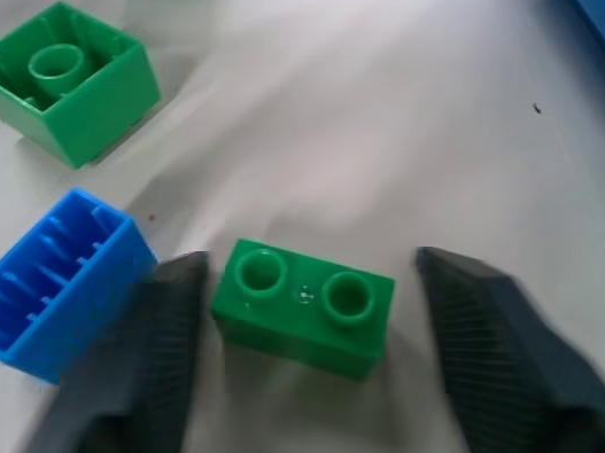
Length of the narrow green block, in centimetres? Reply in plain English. Looks like 3.3 cm.
